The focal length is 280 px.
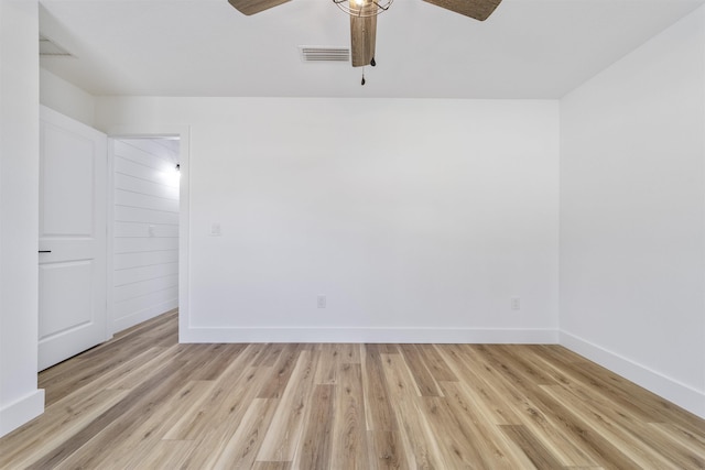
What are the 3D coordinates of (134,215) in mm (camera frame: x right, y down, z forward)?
(-2460, -224, 3191)

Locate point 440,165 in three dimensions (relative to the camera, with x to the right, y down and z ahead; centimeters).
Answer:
(86, -68, 279)

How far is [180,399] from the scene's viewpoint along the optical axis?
1.79m

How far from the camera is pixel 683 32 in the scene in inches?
69.3

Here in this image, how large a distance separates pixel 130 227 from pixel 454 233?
3.48 metres

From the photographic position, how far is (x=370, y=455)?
4.31ft

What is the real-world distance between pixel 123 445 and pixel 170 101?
2788mm

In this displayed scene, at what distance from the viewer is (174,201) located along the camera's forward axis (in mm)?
3920

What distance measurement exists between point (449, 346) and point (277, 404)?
5.50 feet

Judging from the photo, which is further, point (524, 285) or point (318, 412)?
point (524, 285)

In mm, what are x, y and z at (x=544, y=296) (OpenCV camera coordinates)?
(1885, 605, 2768)

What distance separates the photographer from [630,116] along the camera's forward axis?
2.09m

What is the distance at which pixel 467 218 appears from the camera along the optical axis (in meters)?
2.78

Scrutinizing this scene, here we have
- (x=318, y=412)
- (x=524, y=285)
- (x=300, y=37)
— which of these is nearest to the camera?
(x=318, y=412)

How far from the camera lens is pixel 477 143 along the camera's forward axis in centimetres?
279

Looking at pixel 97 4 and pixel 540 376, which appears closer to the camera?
pixel 97 4

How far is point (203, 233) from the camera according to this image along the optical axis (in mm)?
2762

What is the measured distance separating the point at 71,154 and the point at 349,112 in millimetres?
2425

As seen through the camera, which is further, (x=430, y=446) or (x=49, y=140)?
(x=49, y=140)

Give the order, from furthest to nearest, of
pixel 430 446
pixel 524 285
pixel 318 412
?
pixel 524 285
pixel 318 412
pixel 430 446

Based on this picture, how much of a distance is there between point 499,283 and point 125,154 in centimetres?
412

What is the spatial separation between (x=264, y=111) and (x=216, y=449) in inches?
105

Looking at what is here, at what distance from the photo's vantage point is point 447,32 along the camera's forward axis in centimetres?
187
